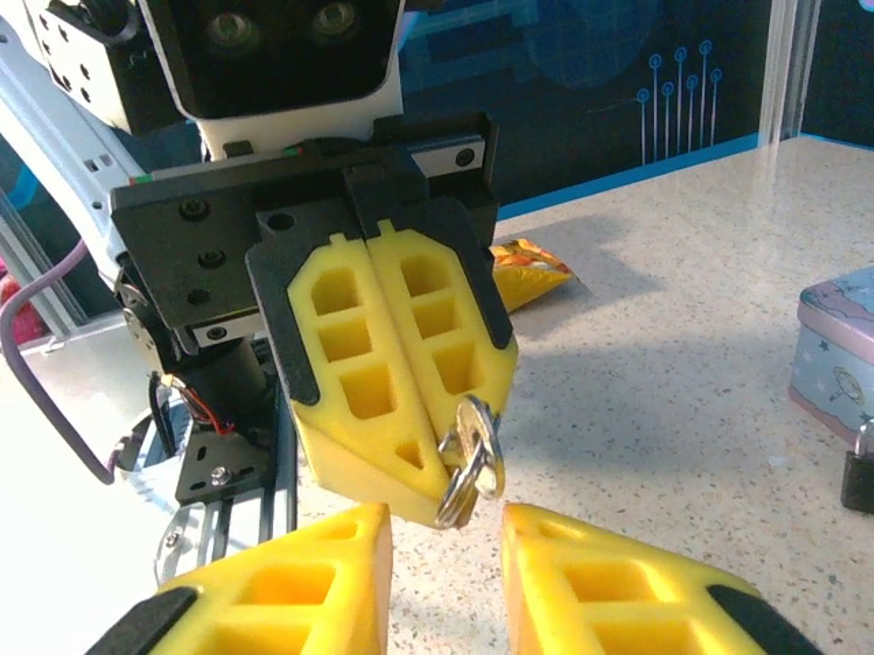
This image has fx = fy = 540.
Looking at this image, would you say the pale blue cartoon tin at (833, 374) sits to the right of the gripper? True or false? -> True
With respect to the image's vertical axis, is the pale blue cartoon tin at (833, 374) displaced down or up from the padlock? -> up
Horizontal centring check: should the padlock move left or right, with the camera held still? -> left
